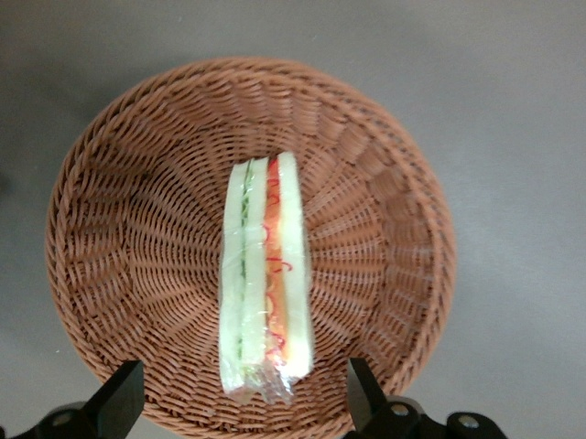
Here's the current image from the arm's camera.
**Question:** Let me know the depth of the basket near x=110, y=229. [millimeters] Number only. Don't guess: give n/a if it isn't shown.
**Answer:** 274

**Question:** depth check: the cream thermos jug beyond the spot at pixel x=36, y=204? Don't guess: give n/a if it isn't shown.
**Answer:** n/a

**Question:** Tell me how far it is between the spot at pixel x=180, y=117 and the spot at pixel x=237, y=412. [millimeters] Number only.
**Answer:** 237

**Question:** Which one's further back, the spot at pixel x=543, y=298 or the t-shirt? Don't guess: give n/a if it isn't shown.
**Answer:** n/a

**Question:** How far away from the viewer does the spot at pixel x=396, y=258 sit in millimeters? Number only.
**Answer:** 281

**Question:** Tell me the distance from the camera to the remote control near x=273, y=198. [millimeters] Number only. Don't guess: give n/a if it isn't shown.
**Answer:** n/a

